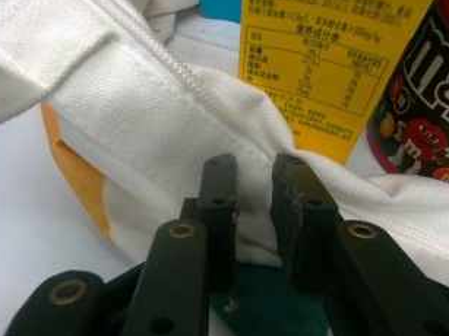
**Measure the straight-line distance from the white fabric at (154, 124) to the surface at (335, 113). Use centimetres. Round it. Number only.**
5

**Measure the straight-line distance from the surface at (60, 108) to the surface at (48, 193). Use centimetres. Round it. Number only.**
5

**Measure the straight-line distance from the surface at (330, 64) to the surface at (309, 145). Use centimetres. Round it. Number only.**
3

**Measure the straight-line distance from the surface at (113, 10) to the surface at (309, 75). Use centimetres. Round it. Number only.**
6

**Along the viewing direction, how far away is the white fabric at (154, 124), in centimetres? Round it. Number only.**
9

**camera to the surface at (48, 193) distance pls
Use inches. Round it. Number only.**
5

